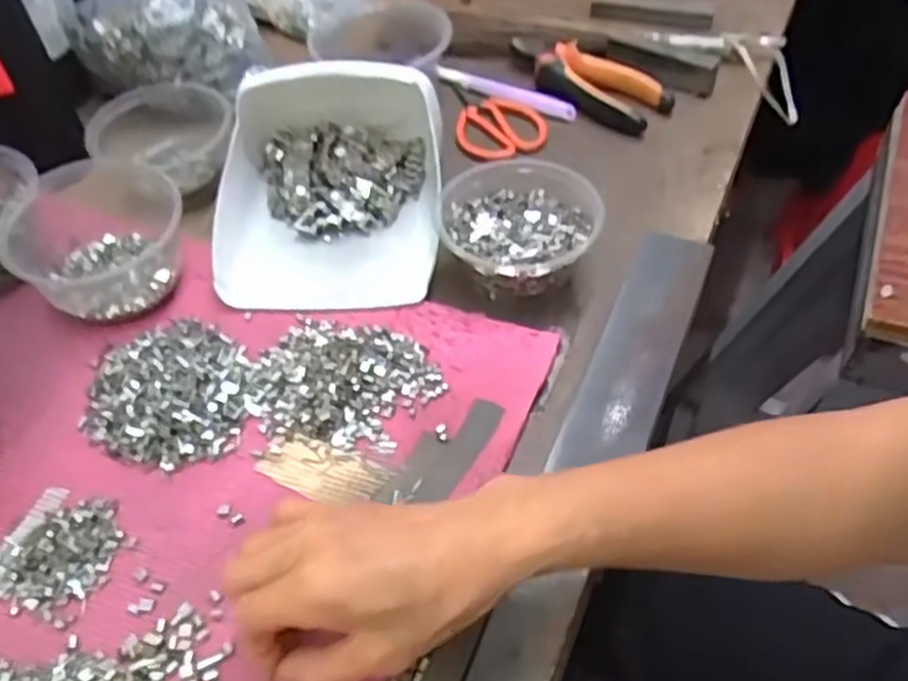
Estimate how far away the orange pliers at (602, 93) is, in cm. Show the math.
Opposite edges: (522, 36), (664, 115)
True span parallel to the image plane ≈ 13.6 cm
Span in the image = √((664 − 522)² + (115 − 36)²) = 162 px
Focal length ≈ 780 px
Depth = focal length × true span ÷ span in the image = 780 × 13.6 ÷ 162 = 65.5 cm
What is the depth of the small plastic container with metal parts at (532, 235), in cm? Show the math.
Opposite edges: (440, 223), (603, 223)
True span parallel to the image plane ≈ 11.0 cm
Span in the image = 603 − 440 = 163 px
Depth = focal length × true span ÷ span in the image = 780 × 11.0 ÷ 163 = 52.6 cm
